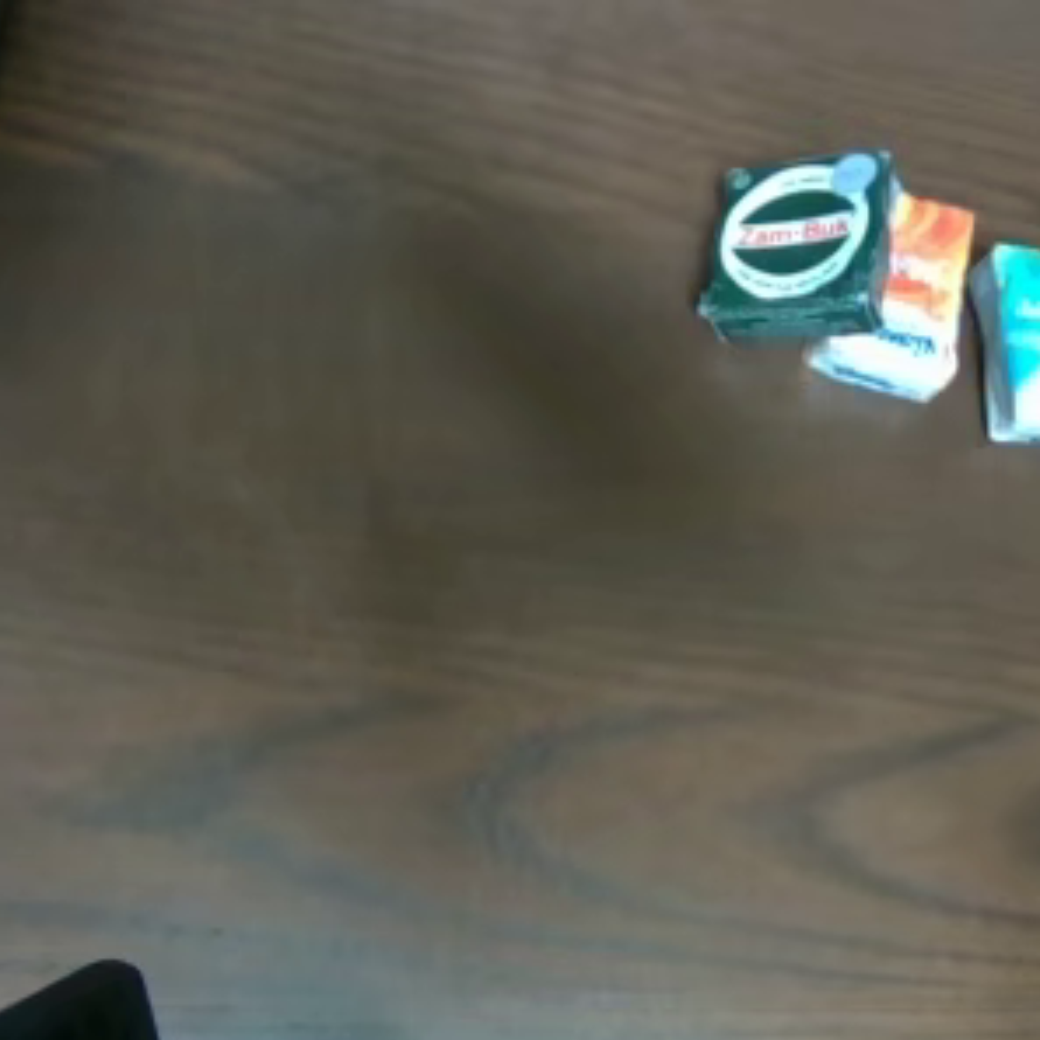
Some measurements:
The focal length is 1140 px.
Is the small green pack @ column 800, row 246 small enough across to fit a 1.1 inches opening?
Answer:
Nope.
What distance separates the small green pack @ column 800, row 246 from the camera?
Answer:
40.6 centimeters.
